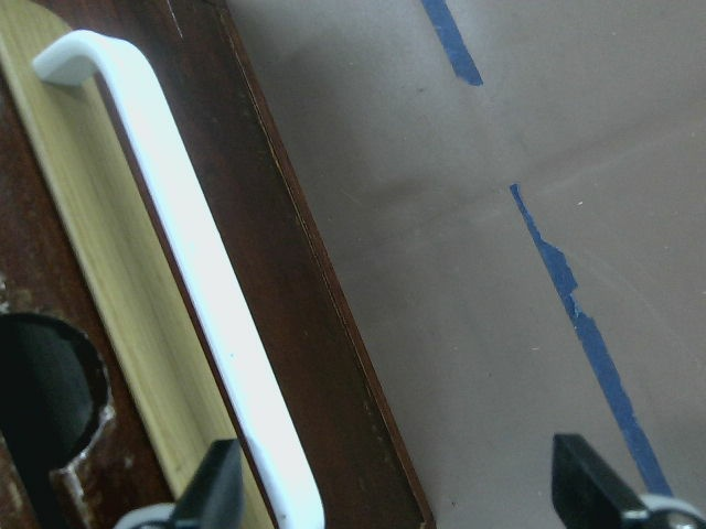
1. Work out how the tool tip must move in its own frame to touch the white handle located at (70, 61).
9.2 cm to the left, 11.7 cm up and 0.7 cm back in the gripper frame.
